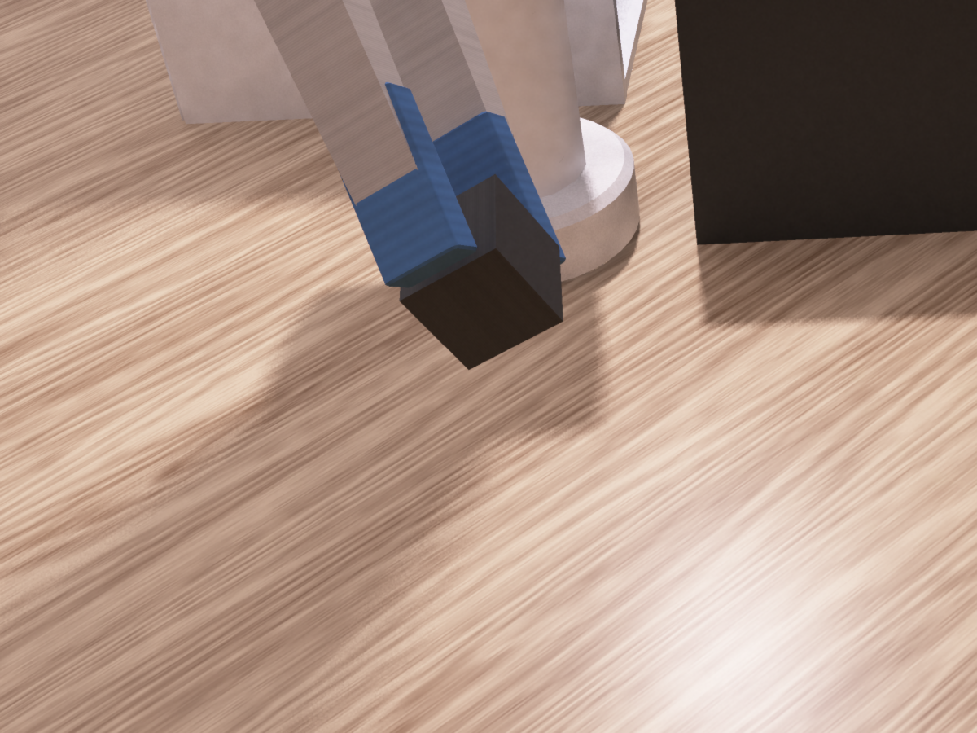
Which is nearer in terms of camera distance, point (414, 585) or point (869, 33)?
point (414, 585)

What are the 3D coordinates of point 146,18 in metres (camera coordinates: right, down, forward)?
(-0.211, -0.215, 1.019)

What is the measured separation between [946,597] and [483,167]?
11.34 inches

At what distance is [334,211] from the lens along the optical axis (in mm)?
807

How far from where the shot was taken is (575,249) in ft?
2.352

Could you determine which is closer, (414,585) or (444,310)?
(444,310)

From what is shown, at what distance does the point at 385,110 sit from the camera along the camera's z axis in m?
0.302

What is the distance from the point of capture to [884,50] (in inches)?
26.22

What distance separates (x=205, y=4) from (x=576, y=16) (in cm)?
19.3

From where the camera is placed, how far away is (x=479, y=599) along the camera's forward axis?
58.6cm

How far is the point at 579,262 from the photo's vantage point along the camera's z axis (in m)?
0.722

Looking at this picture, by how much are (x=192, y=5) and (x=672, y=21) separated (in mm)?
260

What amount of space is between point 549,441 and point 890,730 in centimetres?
18.7

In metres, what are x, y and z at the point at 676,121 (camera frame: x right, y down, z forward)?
(0.094, -0.122, 0.824)

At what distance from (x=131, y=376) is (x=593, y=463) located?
0.220m

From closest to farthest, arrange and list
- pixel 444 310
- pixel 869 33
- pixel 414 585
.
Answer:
pixel 444 310, pixel 414 585, pixel 869 33

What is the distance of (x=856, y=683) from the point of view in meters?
0.530

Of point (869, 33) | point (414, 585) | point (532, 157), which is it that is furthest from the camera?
point (532, 157)

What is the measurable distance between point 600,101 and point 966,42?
23.1 cm

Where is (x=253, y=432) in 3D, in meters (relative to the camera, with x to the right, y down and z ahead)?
(-0.097, 0.027, 0.680)

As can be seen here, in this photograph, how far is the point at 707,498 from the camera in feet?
1.995

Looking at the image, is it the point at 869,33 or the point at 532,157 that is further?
the point at 532,157

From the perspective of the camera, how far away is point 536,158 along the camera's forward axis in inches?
27.96
